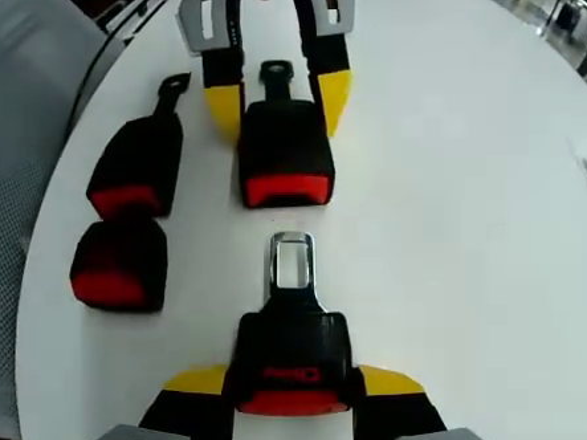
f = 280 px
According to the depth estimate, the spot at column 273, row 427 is 11.3 cm from the camera.
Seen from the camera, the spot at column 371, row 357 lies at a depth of 13.2 cm.
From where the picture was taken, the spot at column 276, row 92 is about 21.0 cm away.
